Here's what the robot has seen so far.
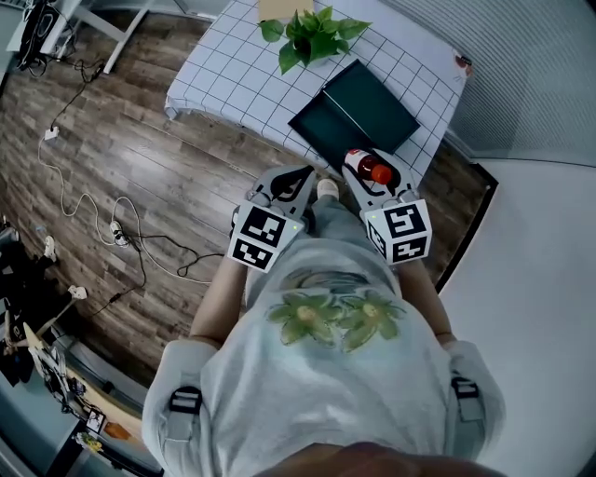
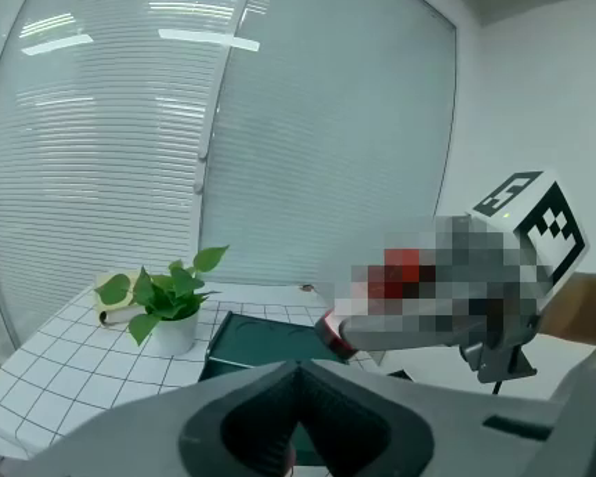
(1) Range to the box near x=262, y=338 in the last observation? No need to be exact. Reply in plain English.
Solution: The z-distance from the camera to the box near x=262, y=338 in the last observation is 37 centimetres.
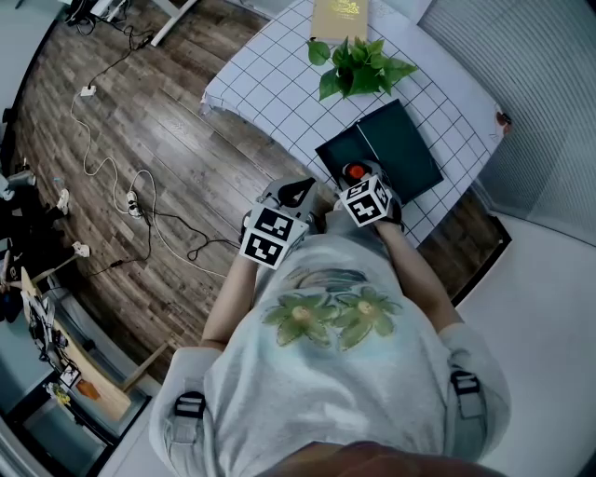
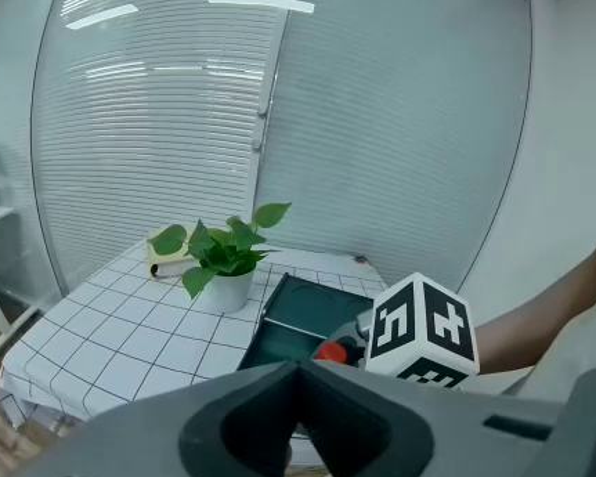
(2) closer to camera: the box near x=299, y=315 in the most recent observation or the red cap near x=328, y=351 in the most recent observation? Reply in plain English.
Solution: Looking at the box near x=299, y=315 in the most recent observation and the red cap near x=328, y=351 in the most recent observation, what sits nearer the lens is the red cap.
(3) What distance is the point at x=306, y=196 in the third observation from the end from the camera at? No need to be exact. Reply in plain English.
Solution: The point at x=306, y=196 in the third observation from the end appears at a camera distance of 78 centimetres.
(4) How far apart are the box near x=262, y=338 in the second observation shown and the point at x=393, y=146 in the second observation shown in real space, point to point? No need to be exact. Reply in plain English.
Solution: The straight-line distance between the box near x=262, y=338 in the second observation shown and the point at x=393, y=146 in the second observation shown is 90 centimetres.
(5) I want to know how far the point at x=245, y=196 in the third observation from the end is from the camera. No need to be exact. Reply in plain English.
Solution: The point at x=245, y=196 in the third observation from the end is at a depth of 72 centimetres.
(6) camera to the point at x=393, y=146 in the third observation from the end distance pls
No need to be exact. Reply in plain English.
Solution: The camera depth at the point at x=393, y=146 in the third observation from the end is 84 centimetres.
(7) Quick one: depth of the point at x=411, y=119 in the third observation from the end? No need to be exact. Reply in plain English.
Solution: From where the picture was taken, the point at x=411, y=119 in the third observation from the end is about 83 centimetres away.
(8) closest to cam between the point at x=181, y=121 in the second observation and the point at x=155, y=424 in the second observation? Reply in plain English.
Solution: The point at x=181, y=121 in the second observation and the point at x=155, y=424 in the second observation differ in depth, and the closer of them is the point at x=155, y=424 in the second observation.
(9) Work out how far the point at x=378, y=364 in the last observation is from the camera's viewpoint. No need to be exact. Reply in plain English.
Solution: The camera depth at the point at x=378, y=364 in the last observation is 13 centimetres.
